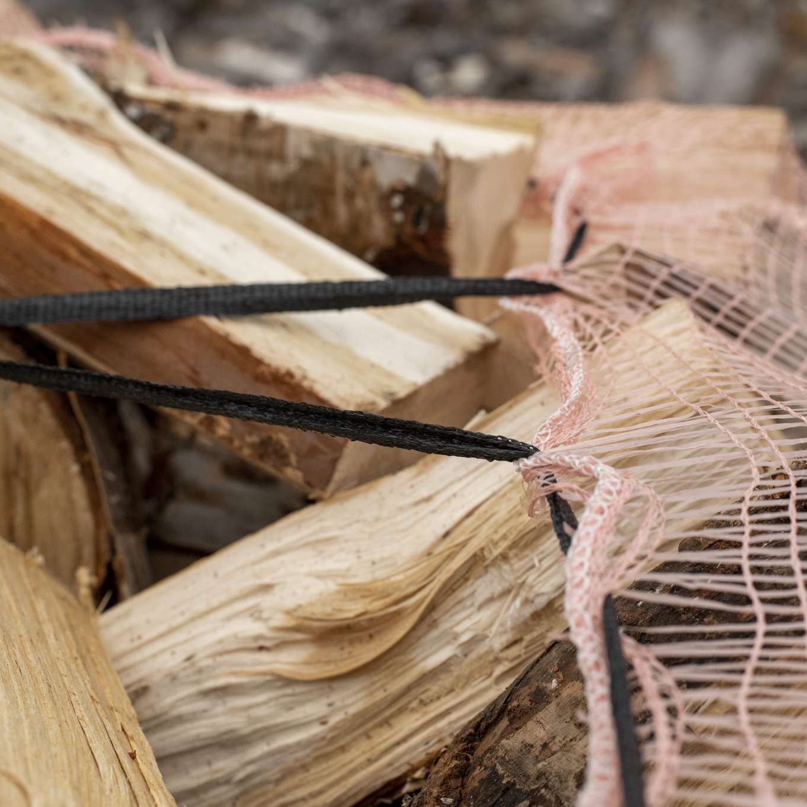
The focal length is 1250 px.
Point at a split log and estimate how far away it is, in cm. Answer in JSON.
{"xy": [357, 171], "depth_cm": 57.9}
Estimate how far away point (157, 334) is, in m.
0.49
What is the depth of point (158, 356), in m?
0.50
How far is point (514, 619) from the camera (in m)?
0.44
